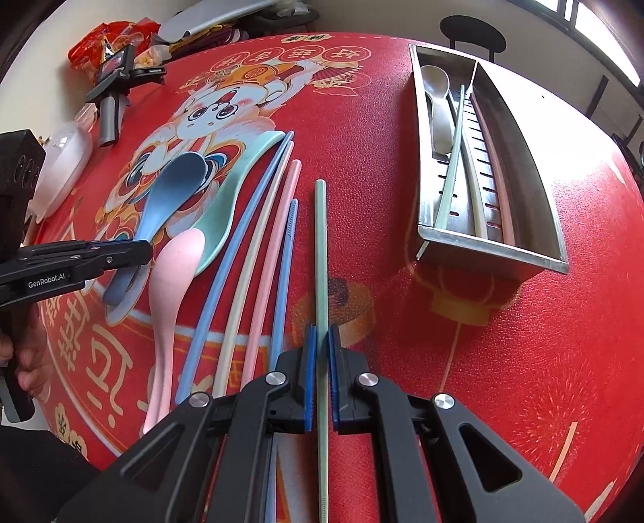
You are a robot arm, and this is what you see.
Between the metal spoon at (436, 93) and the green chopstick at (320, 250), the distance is 21 cm.
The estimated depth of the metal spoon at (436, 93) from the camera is 18 cm.
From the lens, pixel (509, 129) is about 14 cm away.
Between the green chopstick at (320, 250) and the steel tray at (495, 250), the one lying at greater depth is the green chopstick.
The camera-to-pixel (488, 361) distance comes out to 11 cm.
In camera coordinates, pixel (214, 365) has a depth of 13 cm.
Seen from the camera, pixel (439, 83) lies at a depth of 19 cm.
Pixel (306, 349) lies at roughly 10 cm from the camera.
